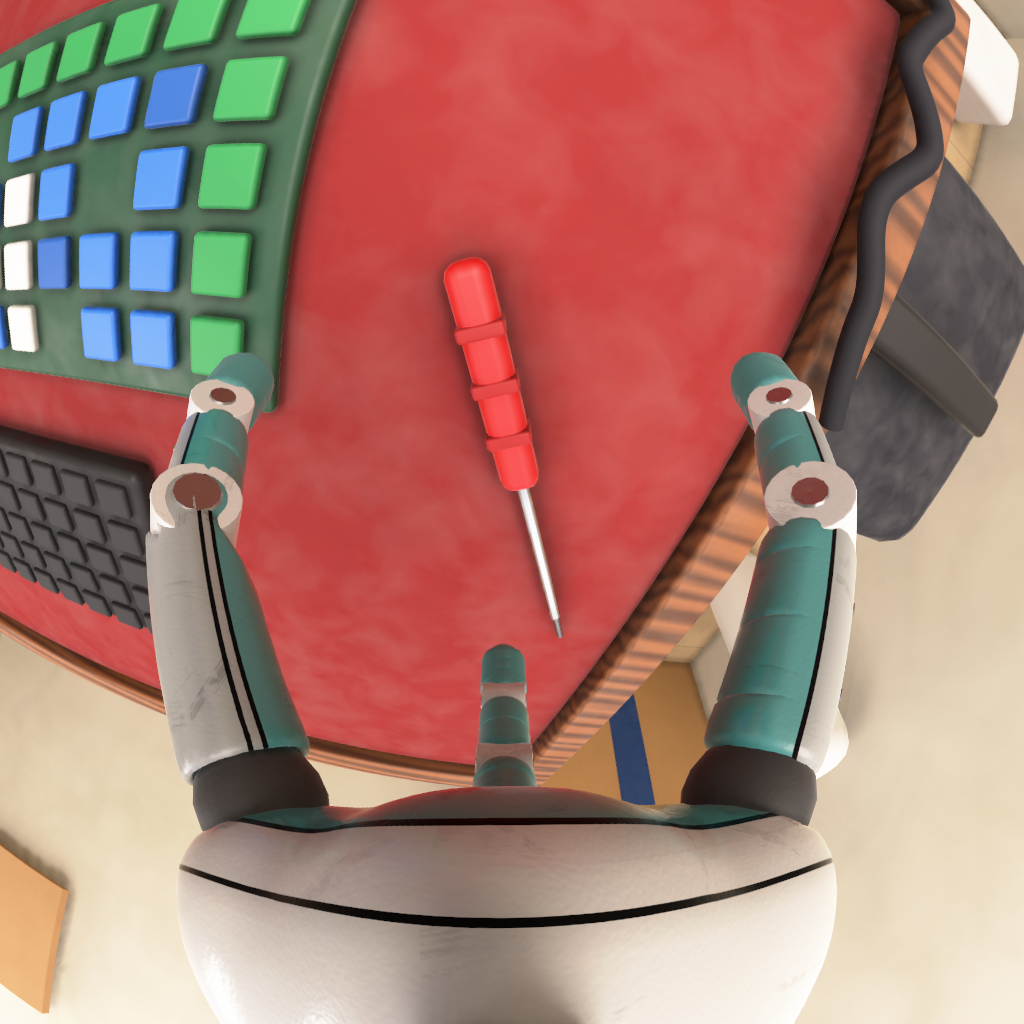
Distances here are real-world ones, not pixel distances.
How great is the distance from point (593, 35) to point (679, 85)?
48 millimetres

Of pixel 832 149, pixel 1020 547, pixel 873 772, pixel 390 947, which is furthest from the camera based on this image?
pixel 873 772

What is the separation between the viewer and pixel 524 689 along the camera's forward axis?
15.9 centimetres

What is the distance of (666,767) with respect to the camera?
129.2cm

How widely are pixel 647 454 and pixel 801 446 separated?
193mm

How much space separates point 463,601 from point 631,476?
158mm

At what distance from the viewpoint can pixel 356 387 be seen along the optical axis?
0.771 feet

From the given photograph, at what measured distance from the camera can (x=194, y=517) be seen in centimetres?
6.1

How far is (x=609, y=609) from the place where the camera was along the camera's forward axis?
350 millimetres

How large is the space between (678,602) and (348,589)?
0.825 ft

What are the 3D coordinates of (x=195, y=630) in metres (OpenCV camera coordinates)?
(-0.043, 0.016, 0.050)

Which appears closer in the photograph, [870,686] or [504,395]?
[504,395]

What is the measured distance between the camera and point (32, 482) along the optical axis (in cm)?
22.7

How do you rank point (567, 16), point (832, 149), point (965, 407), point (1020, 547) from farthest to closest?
point (1020, 547) → point (965, 407) → point (832, 149) → point (567, 16)

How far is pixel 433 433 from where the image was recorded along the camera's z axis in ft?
0.834

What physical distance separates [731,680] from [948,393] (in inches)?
16.87

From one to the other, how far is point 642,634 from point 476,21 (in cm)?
41.1

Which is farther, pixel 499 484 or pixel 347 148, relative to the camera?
pixel 499 484

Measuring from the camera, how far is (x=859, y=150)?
141 mm

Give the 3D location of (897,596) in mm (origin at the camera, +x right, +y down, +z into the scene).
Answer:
(988, 216, 852)

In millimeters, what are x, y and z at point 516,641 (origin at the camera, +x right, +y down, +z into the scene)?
(4, 109, 372)

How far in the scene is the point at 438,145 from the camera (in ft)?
0.525

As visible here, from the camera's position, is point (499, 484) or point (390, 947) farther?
point (499, 484)
